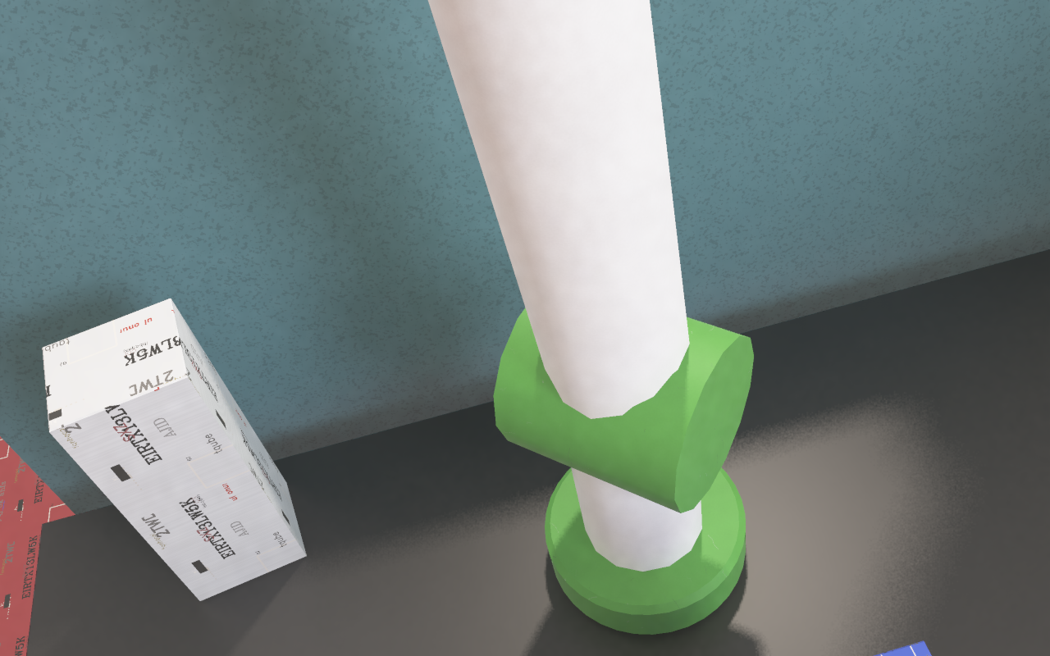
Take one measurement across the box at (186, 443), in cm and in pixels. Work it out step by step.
Actual size ≈ 9.5 cm
Edge pixels: (105, 495), (240, 410)
Size in the image = sqrt((240 - 105)^2 + (495 - 410)^2) = 160 px
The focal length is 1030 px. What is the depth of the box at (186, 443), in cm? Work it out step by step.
Distance = focal length * actual size / size in the image = 1030 * 9.5 / 160 = 61.2 cm
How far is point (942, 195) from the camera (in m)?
0.768
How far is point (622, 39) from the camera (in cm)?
32.7
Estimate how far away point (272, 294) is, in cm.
69.8
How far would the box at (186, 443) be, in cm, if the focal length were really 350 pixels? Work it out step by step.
Distance = focal length * actual size / size in the image = 350 * 9.5 / 160 = 20.8 cm
